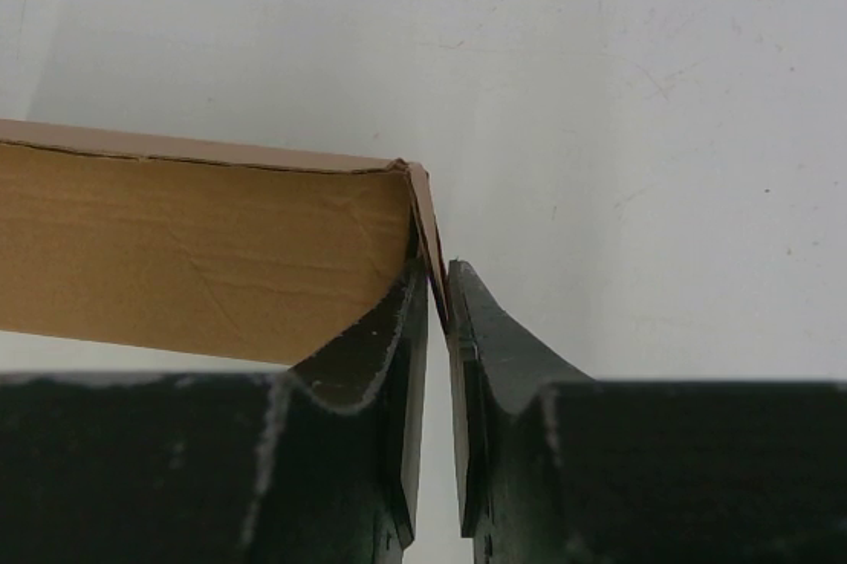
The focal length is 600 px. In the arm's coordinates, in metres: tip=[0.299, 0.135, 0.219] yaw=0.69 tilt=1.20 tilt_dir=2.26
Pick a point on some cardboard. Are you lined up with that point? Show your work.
Cardboard: pixel (89, 234)
Going straight down, the gripper lands at: (443, 342)
Offset right in the image ≈ -0.103 m
Offset up in the image ≈ 0.016 m
Image right, in the arm's axes = (cos(yaw), sin(yaw)) = (cos(0.69), sin(0.69)) = (0.771, 0.637)
Image up, in the arm's axes = (-sin(yaw), cos(yaw)) = (-0.637, 0.771)
Move = offset right × image right + offset up × image up = -0.103 × (0.771, 0.637) + 0.016 × (-0.637, 0.771) = (-0.090, -0.053) m
Goal = tip + move = (0.299, 0.135) + (-0.090, -0.053) = (0.209, 0.082) m
Distance to move = √((-0.090)² + (-0.053)²) = 0.104 m
Lined up (within 0.02 m)? 0.104 ≥ 0.02, so no
